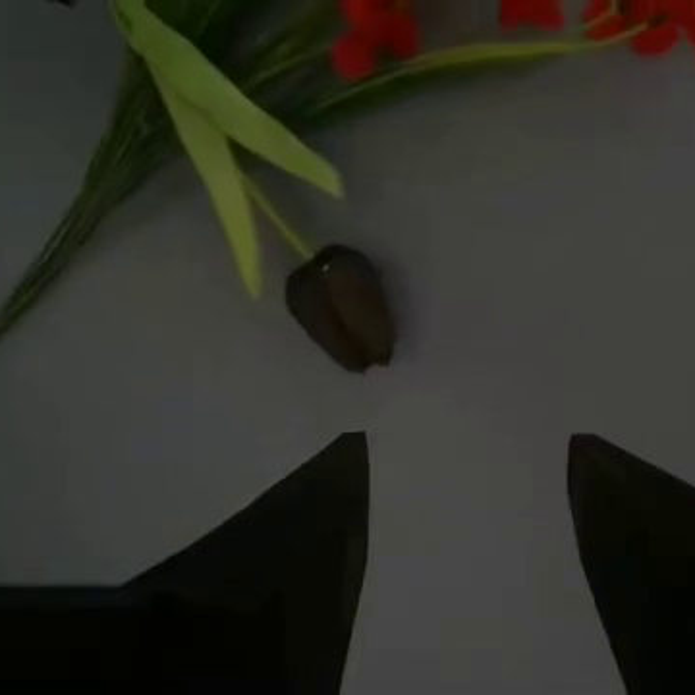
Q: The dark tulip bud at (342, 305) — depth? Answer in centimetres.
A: 21.7 centimetres.
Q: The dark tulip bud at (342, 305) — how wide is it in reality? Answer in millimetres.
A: 44 millimetres.
